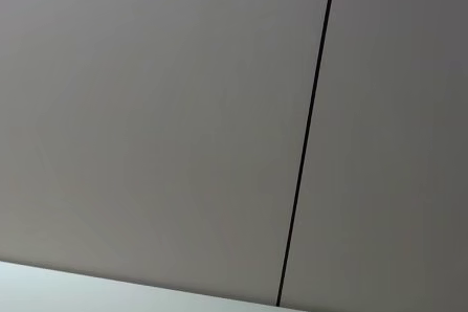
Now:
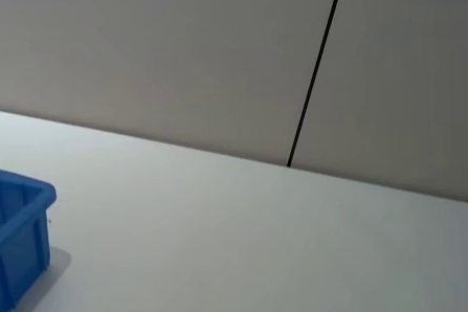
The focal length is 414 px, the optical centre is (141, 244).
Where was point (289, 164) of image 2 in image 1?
[278, 303]
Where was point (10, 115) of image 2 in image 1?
[22, 267]
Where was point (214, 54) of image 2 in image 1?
[204, 215]
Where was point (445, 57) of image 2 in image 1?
[395, 216]
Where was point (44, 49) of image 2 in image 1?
[55, 212]
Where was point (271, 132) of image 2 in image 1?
[260, 276]
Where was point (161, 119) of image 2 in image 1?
[160, 268]
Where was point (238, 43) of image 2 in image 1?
[223, 206]
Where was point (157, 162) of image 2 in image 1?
[161, 309]
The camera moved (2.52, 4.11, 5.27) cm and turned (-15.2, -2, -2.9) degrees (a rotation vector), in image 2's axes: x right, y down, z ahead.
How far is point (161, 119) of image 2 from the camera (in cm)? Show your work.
In image 1: (160, 268)
Lens distortion: small
Without the rotation = (160, 268) rotated by (15.2, 2, 2.9) degrees = (177, 158)
Shift in y = 158 - 119 = 39 px
Pixels from centre = 158 - 244 = -86 px
Depth = (focal length × move down - pixels from centre × move ahead) / shift = (414 × 4.11 - (-86) × 5.27) / 39 = (1701.54 - (-453.22)) / 39 = 2154.76 / 39 = 55.3 cm
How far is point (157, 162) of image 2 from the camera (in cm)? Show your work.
In image 1: (161, 309)
Lens distortion: small
Without the rotation = (161, 309) rotated by (15.2, 2, 2.9) degrees = (175, 200)
Shift in y = 200 - 162 = 38 px
Pixels from centre = 200 - 244 = -44 px
Depth = (focal length × move down - pixels from centre × move ahead) / shift = (414 × 4.11 - (-44) × 5.27) / 38 = (1701.54 - (-231.88)) / 38 = 1933.42 / 38 = 50.9 cm
